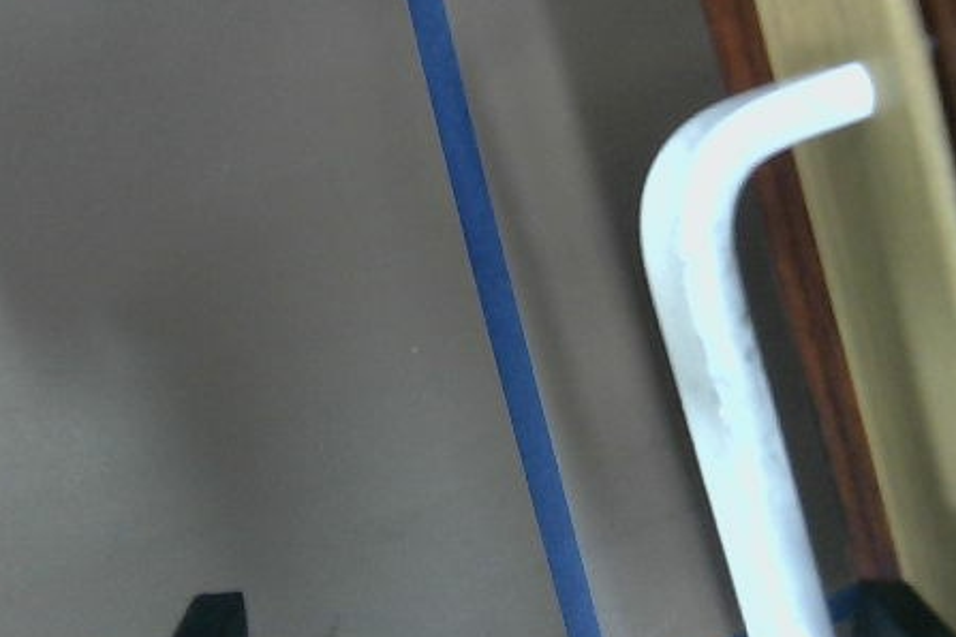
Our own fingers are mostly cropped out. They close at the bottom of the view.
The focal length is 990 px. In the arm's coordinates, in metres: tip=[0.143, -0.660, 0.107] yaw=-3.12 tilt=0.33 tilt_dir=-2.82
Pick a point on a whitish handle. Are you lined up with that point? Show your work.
Whitish handle: at (717, 358)
Spot straight below the gripper: (387, 462)
Error right in the picture ≈ 0.011 m
Error up in the picture ≈ 0.045 m
Picture right, in the arm's axes = (cos(yaw), sin(yaw)) = (cos(-3.12), sin(-3.12)) = (-1.000, -0.022)
Picture up, in the arm's axes = (-sin(yaw), cos(yaw)) = (0.022, -1.000)
Move = error right × picture right + error up × picture up = 0.011 × (-1.000, -0.022) + 0.045 × (0.022, -1.000) = (-0.010, -0.045) m
New position = tip + move = (0.143, -0.660) + (-0.010, -0.045) = (0.133, -0.705) m
Length of the move = √((-0.010)² + (-0.045)²) = 0.046 m
Lined up (within 0.02 m)? 0.046 ≥ 0.02, so no
